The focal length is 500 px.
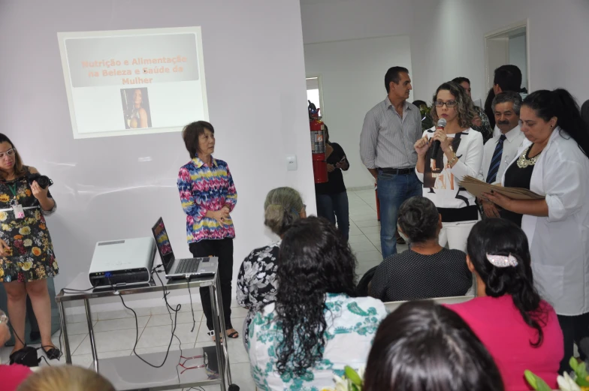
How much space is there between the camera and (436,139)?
10.9ft

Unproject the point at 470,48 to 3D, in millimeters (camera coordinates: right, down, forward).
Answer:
(2225, -1860, 6262)

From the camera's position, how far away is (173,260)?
117 inches

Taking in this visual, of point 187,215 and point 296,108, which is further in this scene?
point 296,108

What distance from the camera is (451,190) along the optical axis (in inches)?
129

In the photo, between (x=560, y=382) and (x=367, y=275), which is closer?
(x=560, y=382)

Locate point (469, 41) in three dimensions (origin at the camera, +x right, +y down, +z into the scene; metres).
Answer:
(2.21, -1.95, 6.29)

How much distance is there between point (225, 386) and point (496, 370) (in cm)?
265

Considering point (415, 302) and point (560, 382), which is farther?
point (560, 382)

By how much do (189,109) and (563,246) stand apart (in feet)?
10.2

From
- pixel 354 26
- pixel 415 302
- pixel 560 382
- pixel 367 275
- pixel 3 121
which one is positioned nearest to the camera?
pixel 415 302

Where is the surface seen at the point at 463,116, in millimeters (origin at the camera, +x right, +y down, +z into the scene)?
(1122, -525, 3297)

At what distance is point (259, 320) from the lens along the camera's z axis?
5.24 ft

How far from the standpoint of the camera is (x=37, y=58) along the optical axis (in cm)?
420

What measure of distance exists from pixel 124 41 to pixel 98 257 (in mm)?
2293

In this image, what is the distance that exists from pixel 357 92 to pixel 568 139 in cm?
789

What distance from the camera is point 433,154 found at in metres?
3.40

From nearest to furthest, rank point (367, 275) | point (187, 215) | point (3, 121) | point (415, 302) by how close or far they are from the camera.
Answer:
1. point (415, 302)
2. point (367, 275)
3. point (187, 215)
4. point (3, 121)

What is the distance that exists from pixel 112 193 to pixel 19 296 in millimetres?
1190

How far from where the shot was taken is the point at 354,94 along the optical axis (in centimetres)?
1021

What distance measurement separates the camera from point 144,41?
4.28 metres

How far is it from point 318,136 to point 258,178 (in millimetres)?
846

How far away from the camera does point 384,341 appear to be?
2.49 feet
